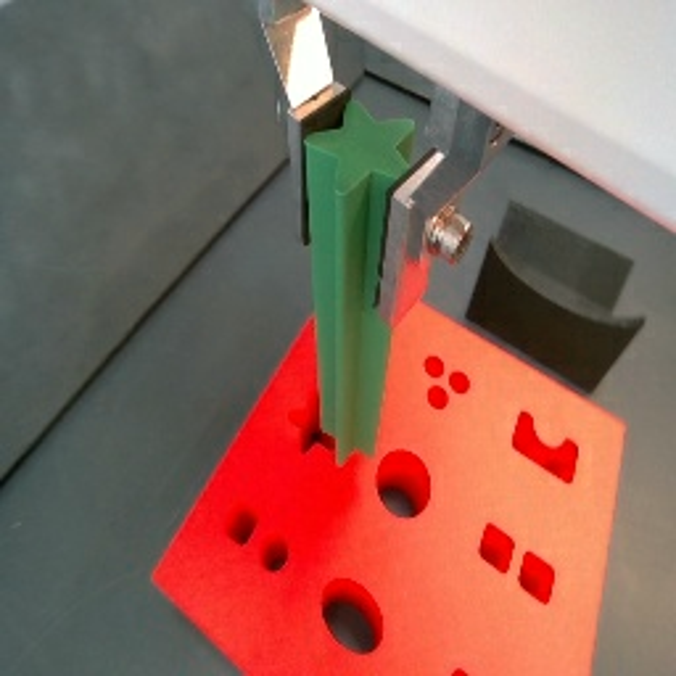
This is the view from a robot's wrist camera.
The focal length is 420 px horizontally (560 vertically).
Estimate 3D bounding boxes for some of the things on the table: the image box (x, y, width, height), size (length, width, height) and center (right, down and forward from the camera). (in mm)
- black curved block: [467, 203, 177, 188]; [115, 105, 63]; [196, -40, 374] mm

